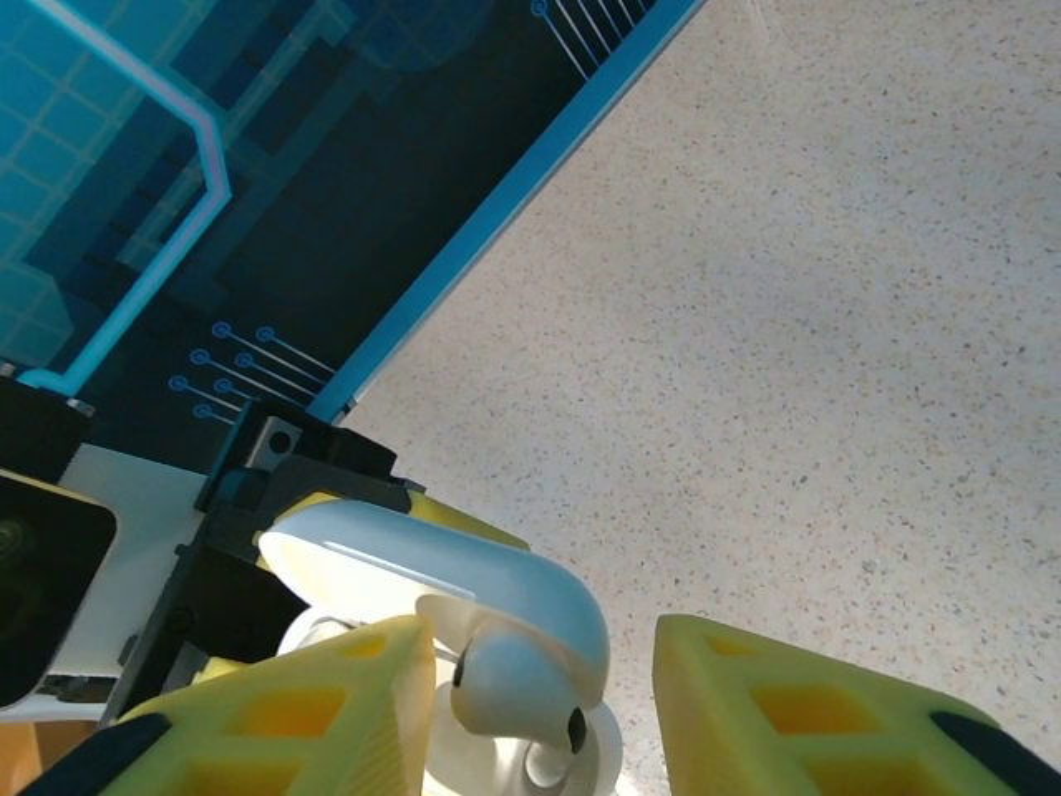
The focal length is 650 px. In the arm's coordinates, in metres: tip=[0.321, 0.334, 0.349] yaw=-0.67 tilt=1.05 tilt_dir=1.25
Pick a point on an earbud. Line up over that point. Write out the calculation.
Earbud: pixel (514, 680)
Where the gripper would land: (544, 646)
Gap right in the image ≈ -0.005 m
Gap up in the image ≈ -0.004 m
Image right, in the arm's axes = (cos(yaw), sin(yaw)) = (cos(-0.67), sin(-0.67)) = (0.784, -0.621)
Image up, in the arm's axes = (-sin(yaw), cos(yaw)) = (0.621, 0.784)
Move = gap right × image right + gap up × image up = -0.005 × (0.784, -0.621) + (-0.004) × (0.621, 0.784) = (-0.006, 0.000) m
New position = tip + move = (0.321, 0.334) + (-0.006, 0.000) = (0.315, 0.334) m
Distance to move = √((-0.006)² + 0.000²) = 0.006 m
Lined up to begin with (within 0.02 m)? 0.006 < 0.02, so yes
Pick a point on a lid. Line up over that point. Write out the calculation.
Lid: pixel (415, 564)
Where the gripper would land: (544, 646)
Gap right in the image ≈ -0.018 m
Gap up in the image ≈ 0.014 m
Image right, in the arm's axes = (cos(yaw), sin(yaw)) = (cos(-0.67), sin(-0.67)) = (0.784, -0.621)
Image up, in the arm's axes = (-sin(yaw), cos(yaw)) = (0.621, 0.784)
Move = gap right × image right + gap up × image up = -0.018 × (0.784, -0.621) + 0.014 × (0.621, 0.784) = (-0.005, 0.022) m
New position = tip + move = (0.321, 0.334) + (-0.005, 0.022) = (0.316, 0.356) m
Distance to move = √((-0.005)² + 0.022²) = 0.023 m
Lined up to begin with (within 0.02 m)? 0.023 ≥ 0.02, so no
